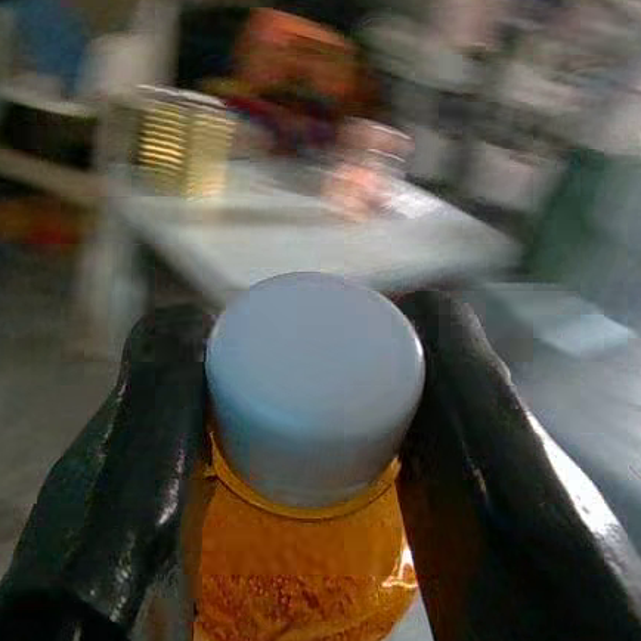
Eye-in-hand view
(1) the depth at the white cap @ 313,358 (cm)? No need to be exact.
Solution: Depth: 7 cm.
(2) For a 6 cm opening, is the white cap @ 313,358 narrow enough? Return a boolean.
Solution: True
